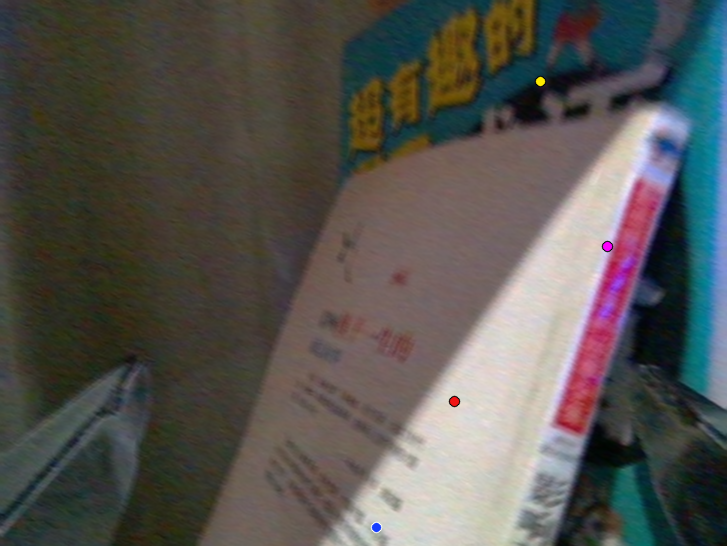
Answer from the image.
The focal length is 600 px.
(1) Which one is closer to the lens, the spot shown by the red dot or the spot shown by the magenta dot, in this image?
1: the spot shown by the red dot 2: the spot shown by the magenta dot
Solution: 2
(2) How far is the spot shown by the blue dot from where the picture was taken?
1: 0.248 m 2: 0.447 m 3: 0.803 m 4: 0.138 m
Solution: 4
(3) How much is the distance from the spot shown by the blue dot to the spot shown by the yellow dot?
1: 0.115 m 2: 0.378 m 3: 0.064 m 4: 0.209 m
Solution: 1
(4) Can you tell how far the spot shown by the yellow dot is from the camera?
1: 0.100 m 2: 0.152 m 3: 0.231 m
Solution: 2
